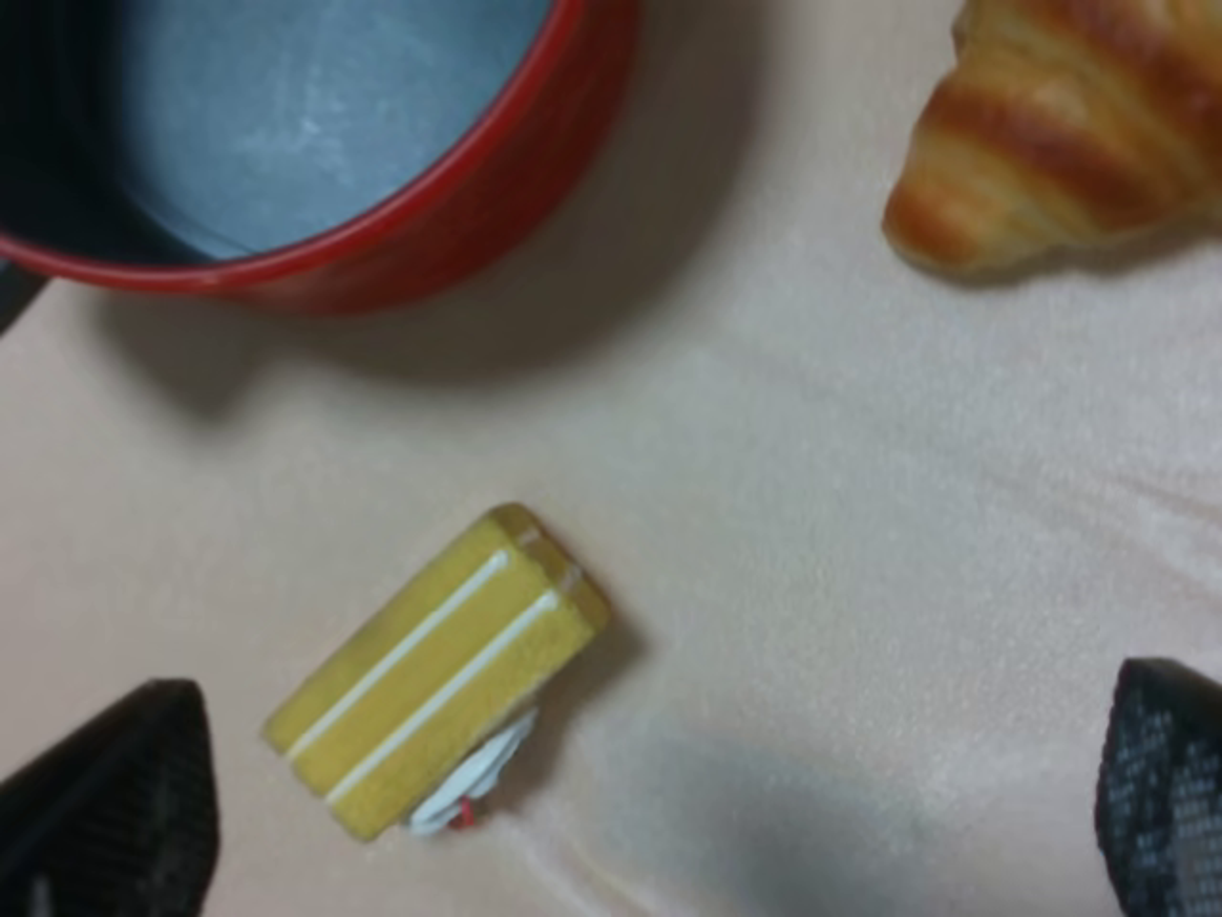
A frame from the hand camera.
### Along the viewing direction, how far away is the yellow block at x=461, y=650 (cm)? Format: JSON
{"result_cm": 22.1}

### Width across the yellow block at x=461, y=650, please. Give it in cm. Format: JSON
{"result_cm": 3.1}

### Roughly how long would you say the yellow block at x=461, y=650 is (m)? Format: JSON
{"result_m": 0.066}

